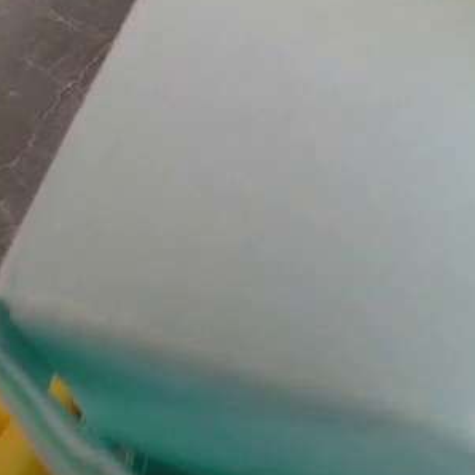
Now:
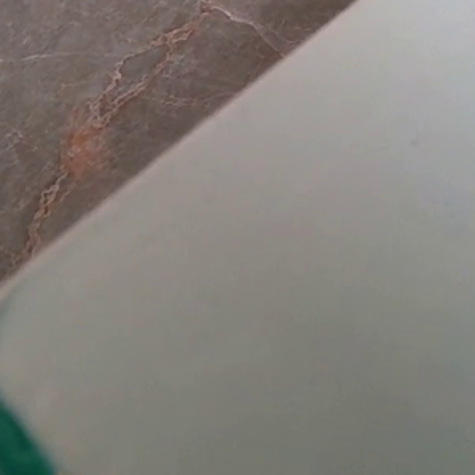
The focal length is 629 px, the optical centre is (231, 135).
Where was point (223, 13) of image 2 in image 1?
hidden
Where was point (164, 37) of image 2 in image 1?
hidden
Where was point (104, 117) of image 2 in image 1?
hidden
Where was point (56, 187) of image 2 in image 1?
hidden
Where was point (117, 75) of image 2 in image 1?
hidden
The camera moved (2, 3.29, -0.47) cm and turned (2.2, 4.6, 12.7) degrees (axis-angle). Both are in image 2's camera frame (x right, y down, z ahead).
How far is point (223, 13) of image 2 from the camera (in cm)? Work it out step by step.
Match in image 1: hidden, so can't triangulate
Depth by eye ~ 18.9 cm
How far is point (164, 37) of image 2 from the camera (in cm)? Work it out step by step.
Match in image 1: hidden, so can't triangulate
Depth by eye ~ 18.2 cm
